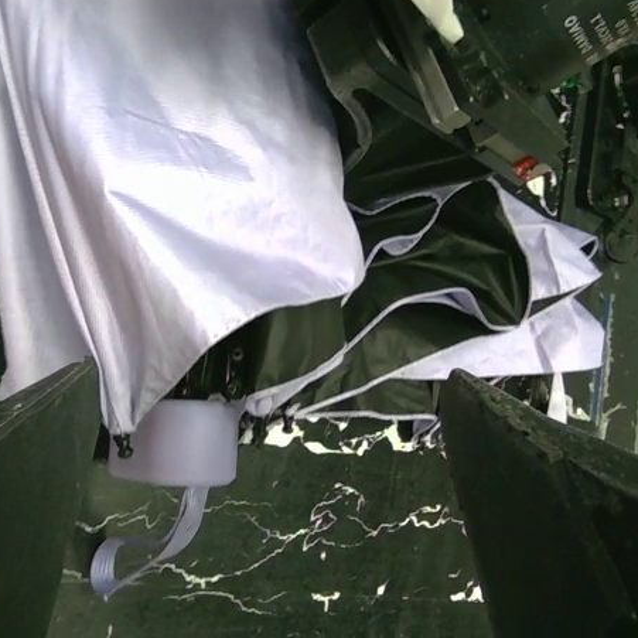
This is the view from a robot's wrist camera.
1. On which side of the strap at (x=105, y=589) does the gripper appear in the picture, right or left?
Right.
2. With respect to the strap at (x=105, y=589), what is the relative position of the fabric at (x=156, y=150) along the camera's left/right, up/down and forward/back axes? Give it in centimetres.
Right 3.1 cm; up 14.3 cm; back 6.2 cm.
